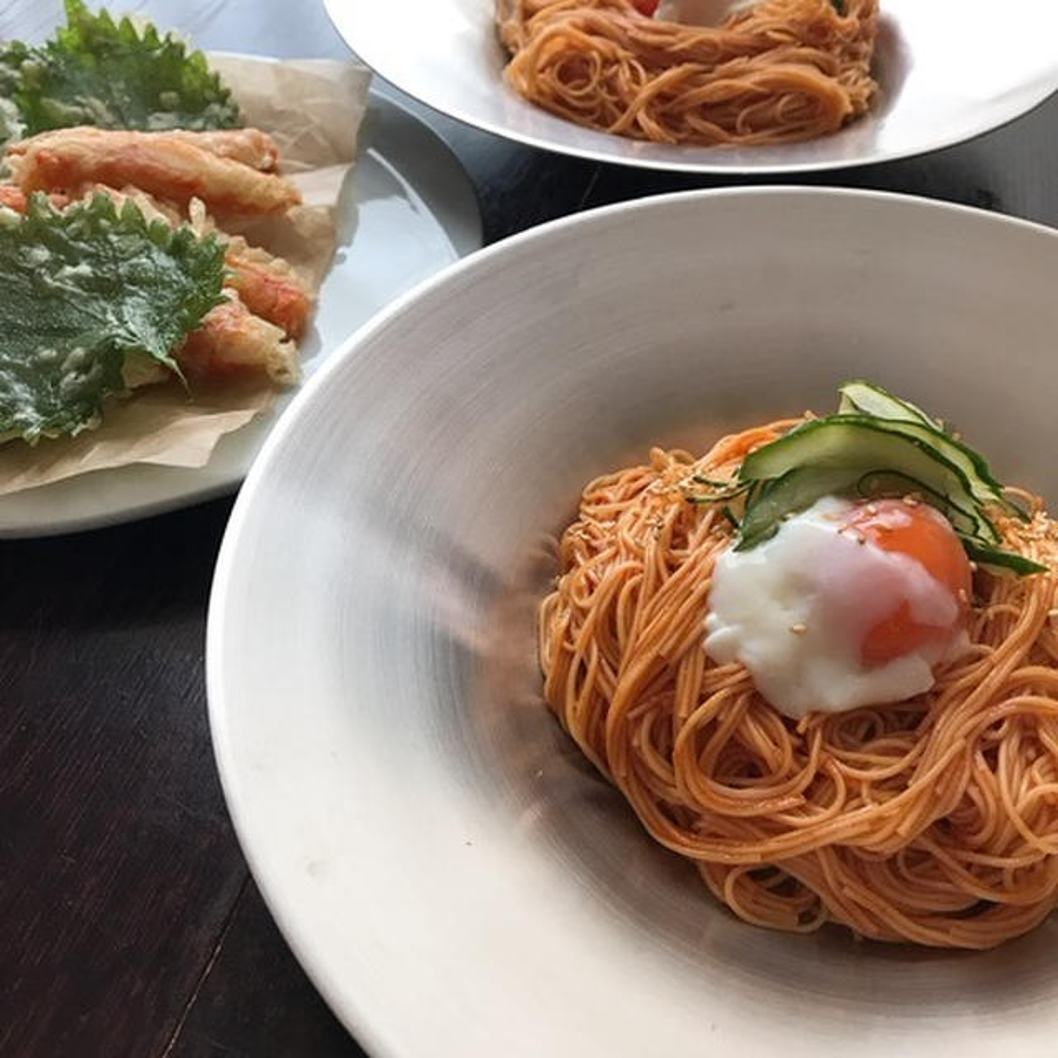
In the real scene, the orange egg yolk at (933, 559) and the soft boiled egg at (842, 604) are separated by 0.023 m, point to point.
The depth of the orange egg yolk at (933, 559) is 0.392 m.
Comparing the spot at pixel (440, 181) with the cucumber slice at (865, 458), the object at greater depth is the spot at pixel (440, 181).
